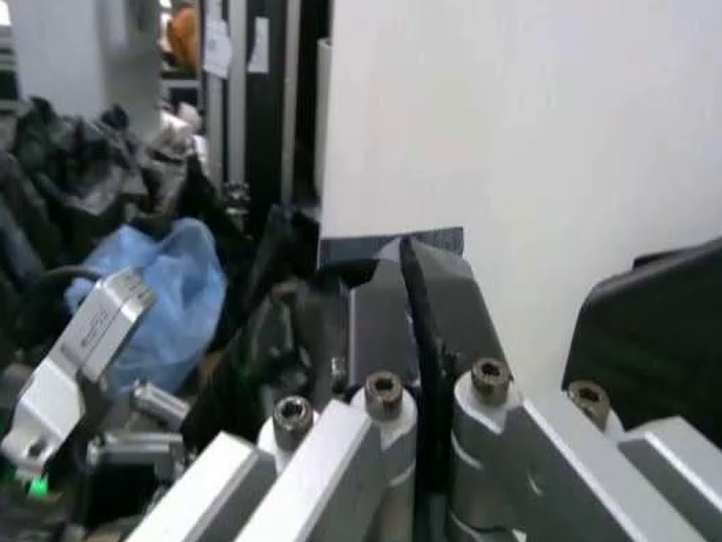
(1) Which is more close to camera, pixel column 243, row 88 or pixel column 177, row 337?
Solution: Pixel column 177, row 337, it seems.
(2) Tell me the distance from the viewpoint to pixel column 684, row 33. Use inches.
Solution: Approximately 12.9 in.
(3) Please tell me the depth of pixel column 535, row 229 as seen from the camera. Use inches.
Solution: I'd say 18.2 in.
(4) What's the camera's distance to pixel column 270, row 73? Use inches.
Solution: 50.9 in from the camera.
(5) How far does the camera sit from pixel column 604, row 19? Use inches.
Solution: Somewhere near 14.9 in.
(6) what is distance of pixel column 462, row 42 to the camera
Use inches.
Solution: 20.9 in from the camera.
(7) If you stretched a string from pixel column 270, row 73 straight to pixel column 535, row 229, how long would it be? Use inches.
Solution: Somewhere around 40.3 in.
